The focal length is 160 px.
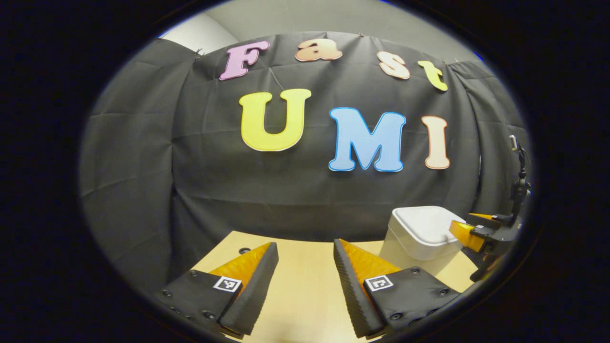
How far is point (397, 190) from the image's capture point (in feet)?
2.319

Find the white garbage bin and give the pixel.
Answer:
(419, 233)

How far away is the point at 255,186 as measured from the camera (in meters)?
0.755

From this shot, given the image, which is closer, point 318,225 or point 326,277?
point 326,277

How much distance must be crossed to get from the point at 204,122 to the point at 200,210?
0.630 meters

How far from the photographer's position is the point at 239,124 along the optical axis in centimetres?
71.4

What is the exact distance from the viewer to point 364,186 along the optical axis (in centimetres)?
71.8

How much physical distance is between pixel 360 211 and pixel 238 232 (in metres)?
0.686

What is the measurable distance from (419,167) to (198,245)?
1.607 metres

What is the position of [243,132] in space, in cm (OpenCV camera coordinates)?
(-31.2, -24.9, 71.6)

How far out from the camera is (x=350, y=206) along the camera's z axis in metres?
0.736

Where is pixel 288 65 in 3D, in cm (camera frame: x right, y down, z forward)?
(-9.0, -70.8, 65.7)

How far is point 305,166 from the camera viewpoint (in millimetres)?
726

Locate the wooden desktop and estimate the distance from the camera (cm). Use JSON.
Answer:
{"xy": [305, 286], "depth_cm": 39.8}

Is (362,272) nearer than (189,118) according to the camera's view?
Yes

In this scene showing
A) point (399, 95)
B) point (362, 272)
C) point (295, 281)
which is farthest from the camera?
point (399, 95)

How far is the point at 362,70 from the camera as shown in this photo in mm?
631

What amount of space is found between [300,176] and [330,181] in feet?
0.487

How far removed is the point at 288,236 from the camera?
0.782m
